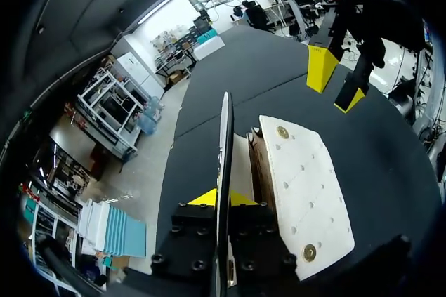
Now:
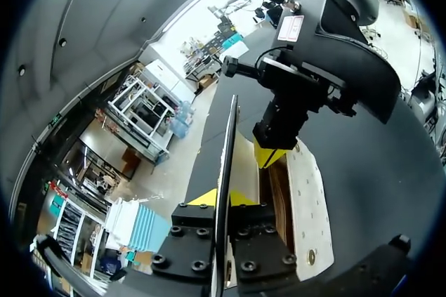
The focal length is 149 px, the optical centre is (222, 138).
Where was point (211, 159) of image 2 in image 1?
[187, 155]
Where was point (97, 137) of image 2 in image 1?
[66, 134]
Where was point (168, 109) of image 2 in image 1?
[136, 104]
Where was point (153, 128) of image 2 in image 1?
[121, 124]
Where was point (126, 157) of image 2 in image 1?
[94, 155]
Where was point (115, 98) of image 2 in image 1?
[85, 92]
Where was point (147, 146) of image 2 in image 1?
[115, 143]
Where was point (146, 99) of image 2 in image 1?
[115, 93]
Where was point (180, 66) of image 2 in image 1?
[152, 60]
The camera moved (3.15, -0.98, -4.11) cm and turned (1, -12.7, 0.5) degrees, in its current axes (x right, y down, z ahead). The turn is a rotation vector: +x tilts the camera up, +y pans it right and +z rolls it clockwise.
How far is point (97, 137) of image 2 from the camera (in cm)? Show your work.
Same point in image 1: (66, 134)
Lens distortion: too large to triangulate
Estimated depth ~ 365.9 cm
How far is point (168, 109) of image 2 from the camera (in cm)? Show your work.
Same point in image 1: (136, 104)
Lens distortion: too large to triangulate
Estimated depth ~ 376.4 cm
